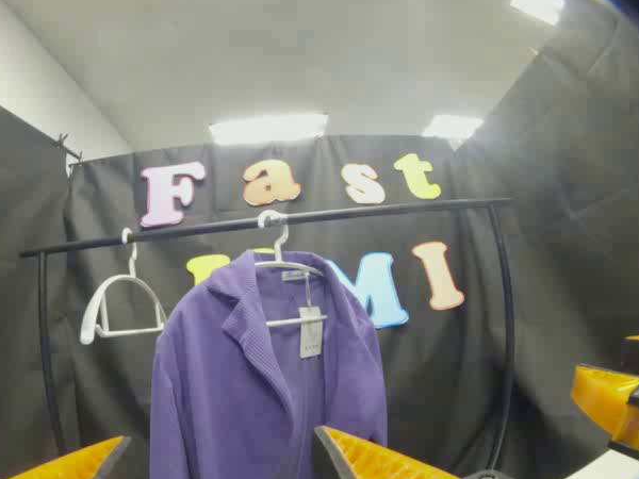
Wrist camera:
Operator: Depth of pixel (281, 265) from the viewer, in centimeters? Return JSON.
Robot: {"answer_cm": 54}
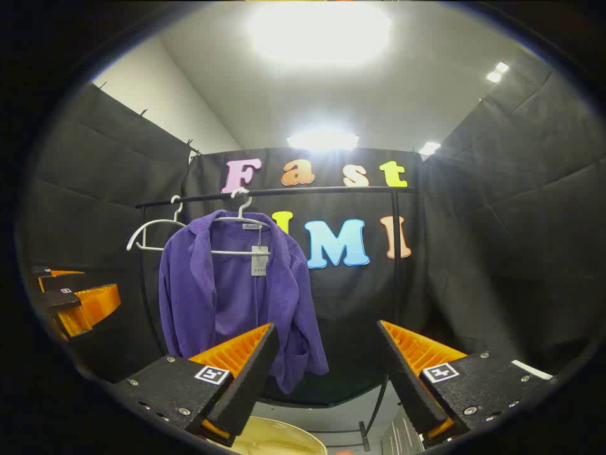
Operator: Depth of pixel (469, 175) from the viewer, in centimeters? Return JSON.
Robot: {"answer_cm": 75}
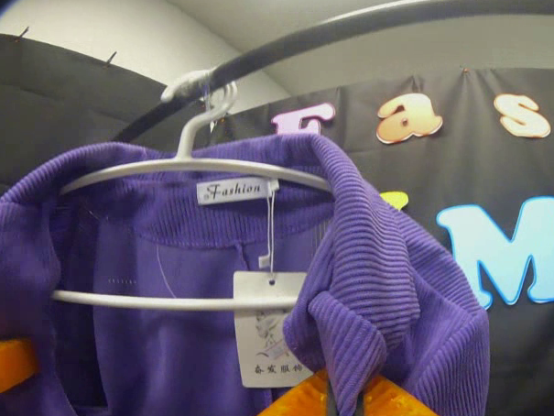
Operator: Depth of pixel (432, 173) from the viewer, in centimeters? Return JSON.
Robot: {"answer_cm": 76}
